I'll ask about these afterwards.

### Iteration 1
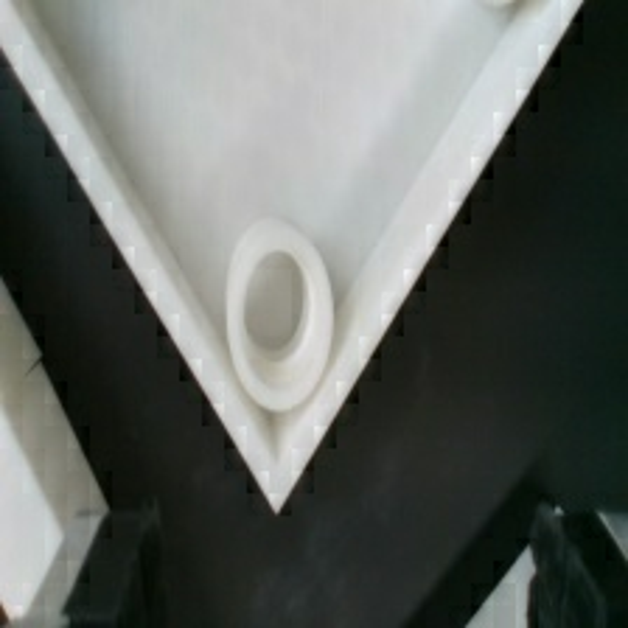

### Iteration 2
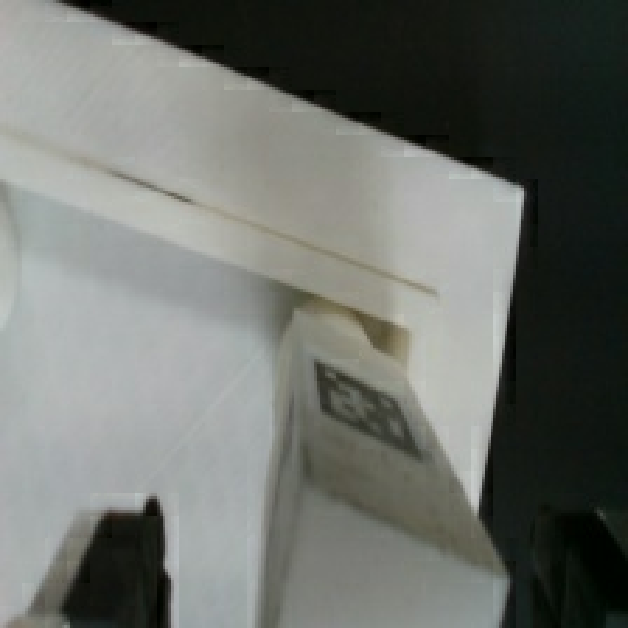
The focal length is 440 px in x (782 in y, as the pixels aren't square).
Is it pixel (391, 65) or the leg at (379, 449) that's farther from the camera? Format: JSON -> {"result": "pixel (391, 65)"}
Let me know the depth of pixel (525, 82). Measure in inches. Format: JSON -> {"result_in": 5.7}
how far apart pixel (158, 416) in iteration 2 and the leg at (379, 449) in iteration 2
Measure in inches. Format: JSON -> {"result_in": 3.8}
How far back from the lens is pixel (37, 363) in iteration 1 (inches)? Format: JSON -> {"result_in": 5.7}
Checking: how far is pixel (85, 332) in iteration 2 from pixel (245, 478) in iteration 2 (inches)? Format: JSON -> {"result_in": 2.3}
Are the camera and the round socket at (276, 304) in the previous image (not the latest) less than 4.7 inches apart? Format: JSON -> {"result": false}
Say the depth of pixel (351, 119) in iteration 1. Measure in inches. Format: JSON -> {"result_in": 6.3}
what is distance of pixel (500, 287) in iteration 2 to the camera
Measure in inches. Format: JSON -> {"result_in": 4.8}
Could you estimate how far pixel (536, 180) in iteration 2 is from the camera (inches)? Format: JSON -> {"result_in": 5.9}
